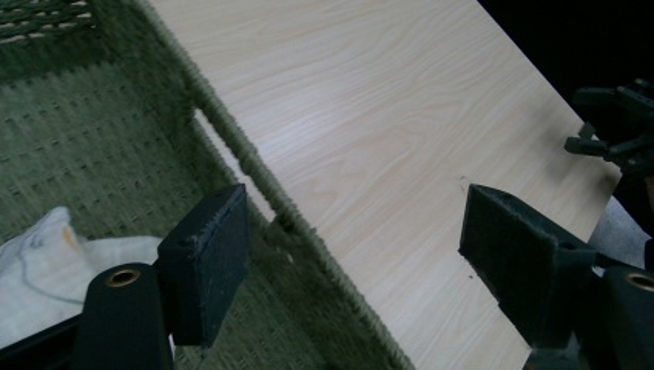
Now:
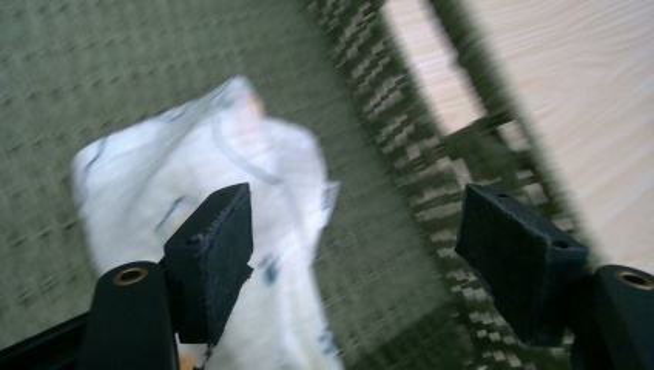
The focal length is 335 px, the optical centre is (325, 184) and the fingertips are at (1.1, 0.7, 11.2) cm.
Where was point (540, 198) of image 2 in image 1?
[328, 283]
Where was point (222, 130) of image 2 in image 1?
[35, 270]
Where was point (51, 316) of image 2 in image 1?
out of view
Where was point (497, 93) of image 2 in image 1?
[274, 197]
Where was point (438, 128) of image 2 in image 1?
[262, 221]
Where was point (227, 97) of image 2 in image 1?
[40, 235]
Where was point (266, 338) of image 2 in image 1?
out of view
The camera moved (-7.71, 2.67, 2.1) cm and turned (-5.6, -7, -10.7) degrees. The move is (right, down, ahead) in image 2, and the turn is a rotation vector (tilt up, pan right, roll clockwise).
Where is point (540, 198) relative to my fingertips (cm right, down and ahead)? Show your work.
Match in image 1: (328, 283)
Lens distortion: small
Without the rotation = (328, 283) rotated by (5.6, 7, 10.7) degrees = (353, 252)
Disparity in x = 353 - 540 = -187 px
Pixels from centre = 353 - 325 = 28 px
Depth = (focal length · move right - pixels from centre · move ahead) / disparity = (335 · (-7.71) - 28 · 2.1) / (-187) = (-2582.85 - 58.8) / (-187) = -2641.65 / (-187) = 14.1 cm
Right of the camera ≈ 9.2 cm
Down from the camera ≈ 0.6 cm
Offset = (right, down, depth) - fingertips = (9.2, 0.6, 14.1) - (1.1, 0.7, 11.2) = (8.1, -0.1, 2.9) cm
Would closing now pinch that exact spot? no
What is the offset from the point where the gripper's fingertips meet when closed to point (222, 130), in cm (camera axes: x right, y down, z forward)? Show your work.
Match in image 1: (35, 270)
Lens distortion: small
Without the rotation = (35, 270) rotated by (5.6, 7, 10.7) degrees = (96, 184)
Disparity in x = 96 - 222 = -126 px
Pixels from centre = 96 - 325 = -229 px
Depth = (focal length · move right - pixels from centre · move ahead) / disparity = (335 · (-7.71) - (-229) · 2.1) / (-126) = (-2582.85 - (-480.9)) / (-126) = -2101.95 / (-126) = 16.7 cm
Right of the camera = (x - centre x) · depth / focal length = (222 - 325) · 16.7 / 335 = -5.1 cm
Down from the camera = (y - centre y) · depth / focal length = (130 - 184) · 16.7 / 335 = -2.7 cm
Offset = (right, down, depth) - fingertips = (-5.1, -2.7, 16.7) - (1.1, 0.7, 11.2) = (-6.2, -3.4, 5.5) cm
Would closing now pinch that exact spot? no
